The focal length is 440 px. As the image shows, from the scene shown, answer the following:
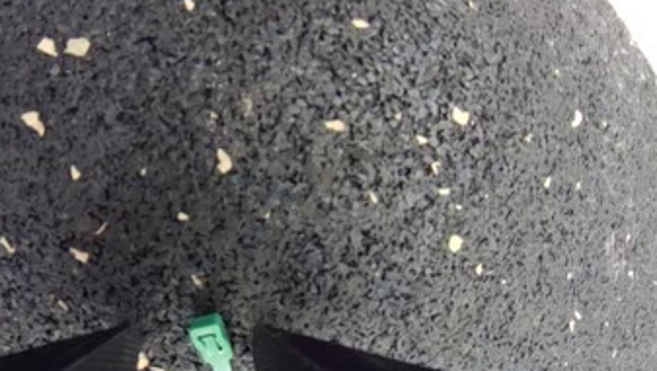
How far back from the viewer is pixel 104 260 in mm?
100

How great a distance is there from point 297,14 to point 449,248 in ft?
0.253

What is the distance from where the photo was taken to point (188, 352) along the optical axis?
0.107 meters

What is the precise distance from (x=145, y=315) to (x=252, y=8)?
0.278ft

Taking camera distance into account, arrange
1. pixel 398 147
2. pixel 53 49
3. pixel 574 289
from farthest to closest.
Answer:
pixel 574 289
pixel 398 147
pixel 53 49

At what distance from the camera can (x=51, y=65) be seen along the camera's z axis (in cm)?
9.4

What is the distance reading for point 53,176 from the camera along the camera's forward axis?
96 millimetres

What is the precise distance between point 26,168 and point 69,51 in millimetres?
33

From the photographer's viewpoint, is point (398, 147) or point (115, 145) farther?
point (398, 147)

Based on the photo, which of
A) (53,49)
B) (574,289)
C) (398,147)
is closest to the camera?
(53,49)

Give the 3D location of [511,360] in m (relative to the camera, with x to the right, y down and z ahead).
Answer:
(0.067, 0.057, 0.137)

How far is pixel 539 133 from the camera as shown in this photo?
13.5cm

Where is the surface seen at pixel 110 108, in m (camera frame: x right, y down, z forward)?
(-0.053, -0.020, 0.099)

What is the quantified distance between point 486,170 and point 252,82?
0.073 metres

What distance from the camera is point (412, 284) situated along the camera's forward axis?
0.406ft

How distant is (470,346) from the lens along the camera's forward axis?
131mm

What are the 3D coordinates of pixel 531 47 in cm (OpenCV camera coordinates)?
(7.1, -4.5, 13.4)

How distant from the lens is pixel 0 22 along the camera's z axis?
89mm

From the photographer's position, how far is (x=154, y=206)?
0.339ft

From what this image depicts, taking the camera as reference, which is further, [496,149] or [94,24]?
[496,149]

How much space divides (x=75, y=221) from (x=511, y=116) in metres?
0.130

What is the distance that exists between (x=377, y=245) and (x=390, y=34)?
0.058 metres
